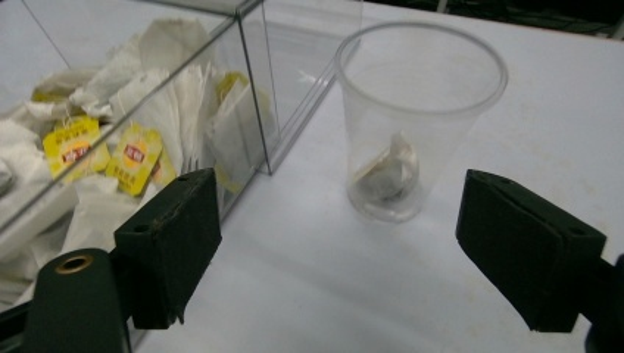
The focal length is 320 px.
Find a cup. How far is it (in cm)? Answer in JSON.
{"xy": [421, 75], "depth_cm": 16.6}
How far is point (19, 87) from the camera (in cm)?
29.9
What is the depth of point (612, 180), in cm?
21.0
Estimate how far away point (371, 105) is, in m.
0.12
